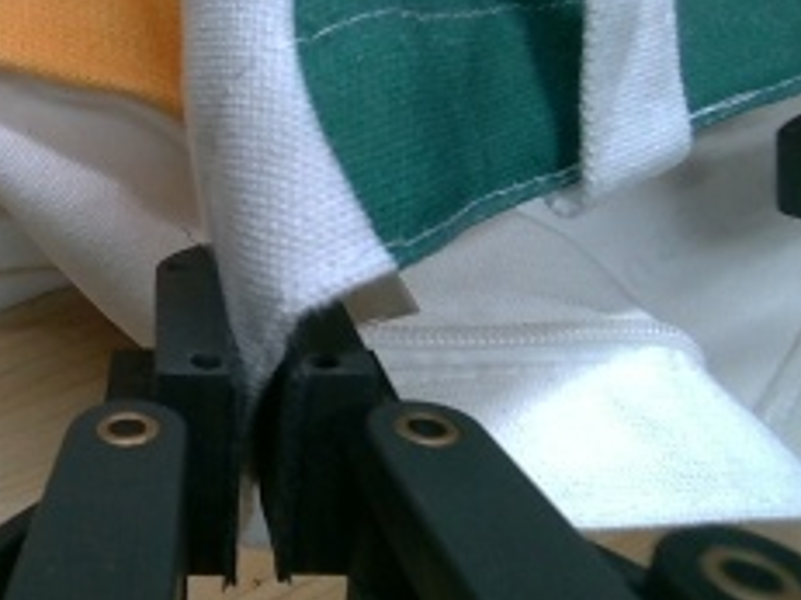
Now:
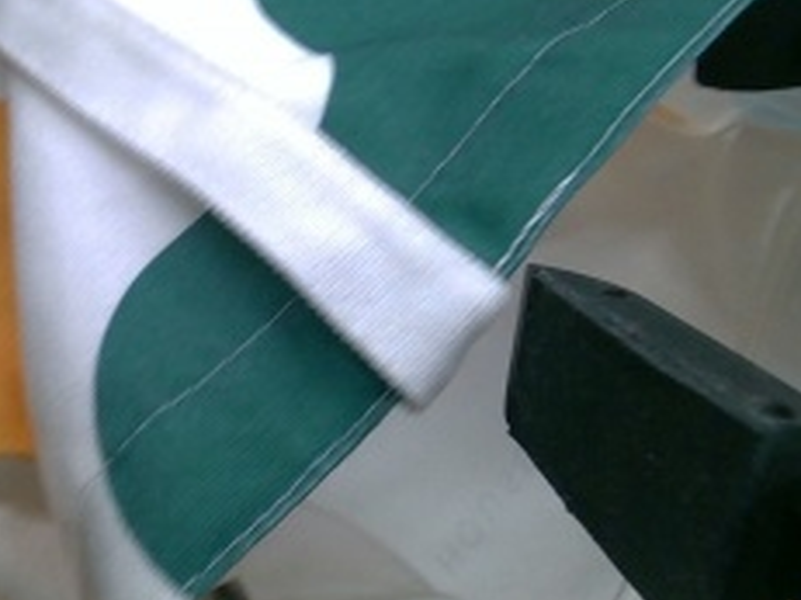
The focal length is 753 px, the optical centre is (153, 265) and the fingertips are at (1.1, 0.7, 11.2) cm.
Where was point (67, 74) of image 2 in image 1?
out of view
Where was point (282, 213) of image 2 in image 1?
out of view
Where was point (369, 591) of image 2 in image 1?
[580, 314]
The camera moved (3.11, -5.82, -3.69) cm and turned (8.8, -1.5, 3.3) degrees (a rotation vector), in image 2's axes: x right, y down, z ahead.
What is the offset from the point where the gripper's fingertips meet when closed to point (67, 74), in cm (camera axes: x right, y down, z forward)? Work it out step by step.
Match in image 1: out of view, so can't triangulate
Estimated depth ≈ 15.5 cm
Right of the camera = (x − centre x) × depth ÷ focal length = (67 − 153) × 15.5 ÷ 753 = -1.8 cm
Down from the camera = (y − centre y) × depth ÷ focal length = (74 − 265) × 15.5 ÷ 753 = -3.9 cm
Offset = (right, down, depth) − fingertips = (-1.8, -3.9, 15.5) − (1.1, 0.7, 11.2) = (-2.9, -4.6, 4.3) cm
Between the fingers? no
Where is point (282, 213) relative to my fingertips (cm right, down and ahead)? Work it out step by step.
Match in image 1: out of view, so can't triangulate
Estimated depth ≈ 12.8 cm
Right of the camera = (x − centre x) × depth ÷ focal length = (282 − 153) × 12.8 ÷ 753 = 2.2 cm
Down from the camera = (y − centre y) × depth ÷ focal length = (213 − 265) × 12.8 ÷ 753 = -0.9 cm
Offset = (right, down, depth) − fingertips = (2.2, -0.9, 12.8) − (1.1, 0.7, 11.2) = (1.1, -1.6, 1.6) cm
Between the fingers? no
